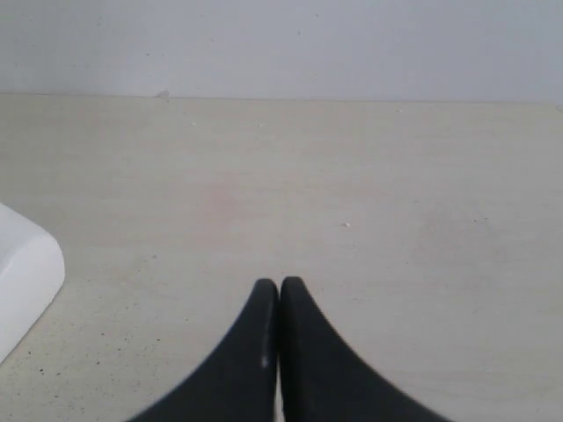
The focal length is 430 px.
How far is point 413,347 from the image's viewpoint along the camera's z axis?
335mm

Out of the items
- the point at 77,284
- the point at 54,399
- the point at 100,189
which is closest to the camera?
the point at 54,399

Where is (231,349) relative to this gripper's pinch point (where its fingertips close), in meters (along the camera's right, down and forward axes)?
(-0.008, -0.003, -0.040)

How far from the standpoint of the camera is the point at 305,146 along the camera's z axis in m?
0.598

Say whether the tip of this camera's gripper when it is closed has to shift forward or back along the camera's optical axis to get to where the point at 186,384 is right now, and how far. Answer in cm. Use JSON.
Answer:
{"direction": "back", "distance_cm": 5.1}

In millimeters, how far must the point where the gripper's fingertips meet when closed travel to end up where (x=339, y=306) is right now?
260

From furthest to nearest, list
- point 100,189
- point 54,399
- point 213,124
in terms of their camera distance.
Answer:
point 213,124, point 100,189, point 54,399

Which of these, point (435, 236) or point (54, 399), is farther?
point (435, 236)

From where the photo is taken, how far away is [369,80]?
2.259 feet

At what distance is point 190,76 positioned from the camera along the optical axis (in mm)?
703

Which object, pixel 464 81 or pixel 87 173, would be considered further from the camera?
pixel 464 81

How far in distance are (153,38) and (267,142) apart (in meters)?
0.250

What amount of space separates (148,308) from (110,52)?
476mm

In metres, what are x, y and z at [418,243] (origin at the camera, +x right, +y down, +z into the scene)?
(0.138, 0.051, 0.434)

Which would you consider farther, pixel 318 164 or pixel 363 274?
pixel 318 164

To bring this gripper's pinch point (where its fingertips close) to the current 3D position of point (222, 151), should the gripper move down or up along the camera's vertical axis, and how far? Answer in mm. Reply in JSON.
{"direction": "up", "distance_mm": 88}

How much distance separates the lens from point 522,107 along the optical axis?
0.709m

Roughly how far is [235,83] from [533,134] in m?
0.454

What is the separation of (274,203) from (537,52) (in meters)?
0.472

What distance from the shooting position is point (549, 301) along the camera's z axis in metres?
0.375

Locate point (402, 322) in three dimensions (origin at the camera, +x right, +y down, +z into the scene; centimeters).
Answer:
(9.9, 10.5, 35.5)

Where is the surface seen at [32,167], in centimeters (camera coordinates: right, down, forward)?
(-31.0, -3.2, 54.8)

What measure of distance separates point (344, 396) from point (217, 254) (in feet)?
1.188

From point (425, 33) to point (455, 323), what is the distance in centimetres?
44.6

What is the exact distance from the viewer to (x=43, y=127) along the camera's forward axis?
0.637 metres

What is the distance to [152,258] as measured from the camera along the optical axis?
41.5cm

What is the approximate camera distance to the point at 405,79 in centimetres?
68.4
